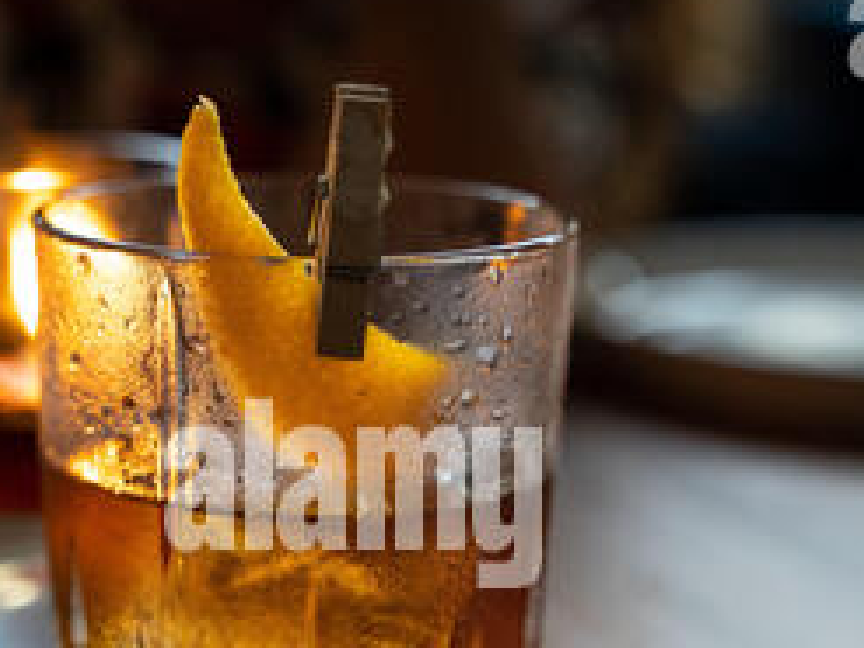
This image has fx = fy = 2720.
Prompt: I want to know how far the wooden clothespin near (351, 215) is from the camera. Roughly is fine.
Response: 41 centimetres

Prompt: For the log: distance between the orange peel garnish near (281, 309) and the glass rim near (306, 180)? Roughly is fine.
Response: 6 centimetres

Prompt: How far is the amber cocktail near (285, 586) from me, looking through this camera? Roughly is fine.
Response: 43 centimetres

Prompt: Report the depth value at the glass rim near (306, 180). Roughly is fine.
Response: 46 centimetres

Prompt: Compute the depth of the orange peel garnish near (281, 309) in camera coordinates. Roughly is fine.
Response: 41 centimetres

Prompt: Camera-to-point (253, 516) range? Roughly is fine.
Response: 42 centimetres

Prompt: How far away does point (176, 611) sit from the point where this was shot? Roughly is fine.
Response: 44 centimetres

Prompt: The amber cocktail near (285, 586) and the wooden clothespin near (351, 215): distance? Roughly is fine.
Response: 6 centimetres

